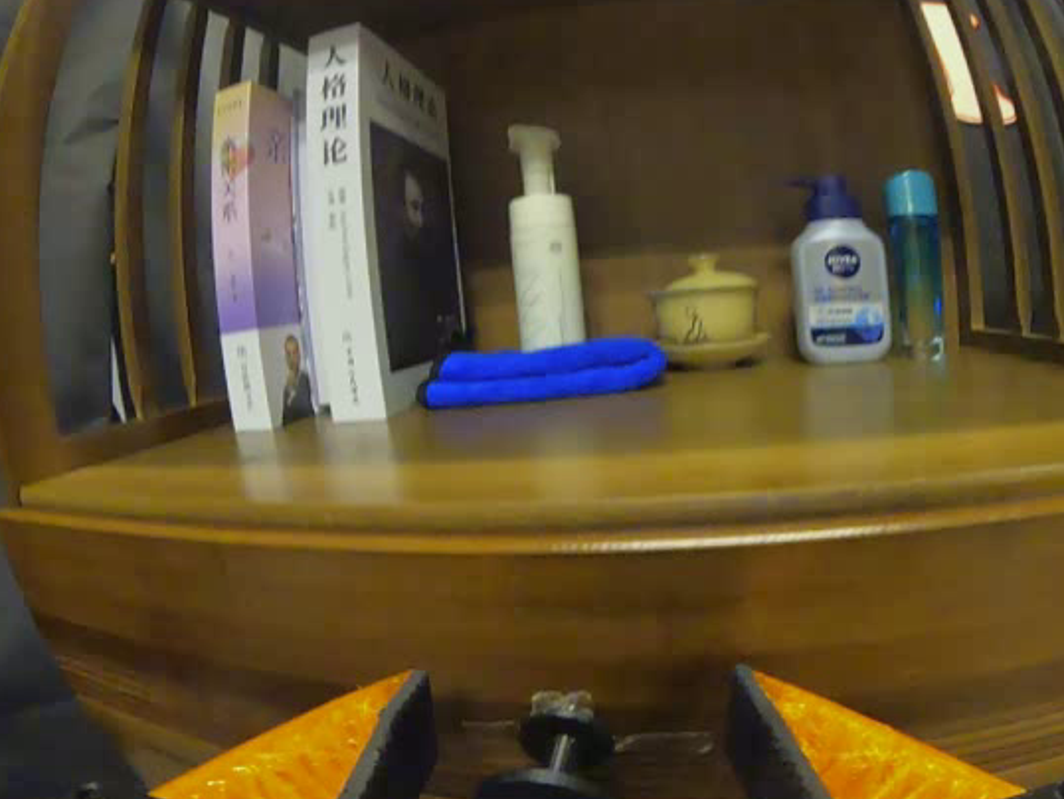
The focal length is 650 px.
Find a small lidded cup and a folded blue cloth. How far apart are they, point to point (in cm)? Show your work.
Small lidded cup: at (707, 311), depth ≈ 40.0 cm
Folded blue cloth: at (542, 370), depth ≈ 36.0 cm
Gap across the image ≈ 11.1 cm
Depth gap = 40.0 - 36.0 = 4.0 cm
Distance = √(gap across the image² + depth gap²) = √(11.1² + 4.0²) = 11.8 cm
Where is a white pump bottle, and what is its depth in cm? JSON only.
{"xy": [542, 244], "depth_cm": 39.9}
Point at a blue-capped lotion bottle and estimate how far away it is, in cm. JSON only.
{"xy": [837, 271], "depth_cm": 38.0}
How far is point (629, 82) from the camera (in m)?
0.461
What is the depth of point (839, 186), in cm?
37.6
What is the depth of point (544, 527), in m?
0.166
